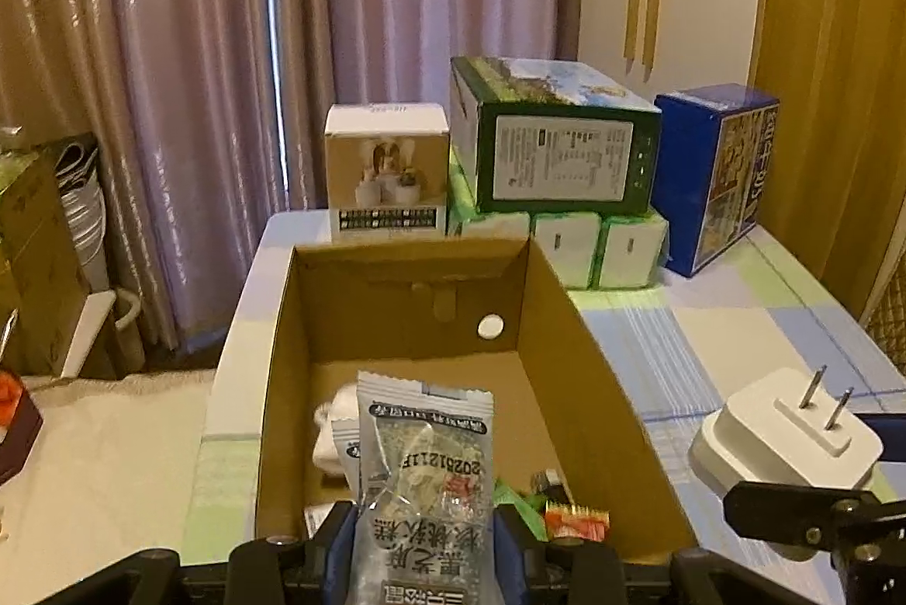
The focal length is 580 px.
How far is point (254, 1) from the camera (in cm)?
122.5
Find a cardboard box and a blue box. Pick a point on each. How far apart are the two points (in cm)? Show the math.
Cardboard box: at (385, 150), depth ≈ 58.6 cm
Blue box: at (716, 143), depth ≈ 58.5 cm
Difference across the image ≈ 38.7 cm
Depth difference = 58.6 - 58.5 = 0.1 cm
Distance = √(difference across the image² + depth difference²) = √(38.7² + 0.1²) = 38.7 cm
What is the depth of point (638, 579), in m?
0.094
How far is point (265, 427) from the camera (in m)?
0.318
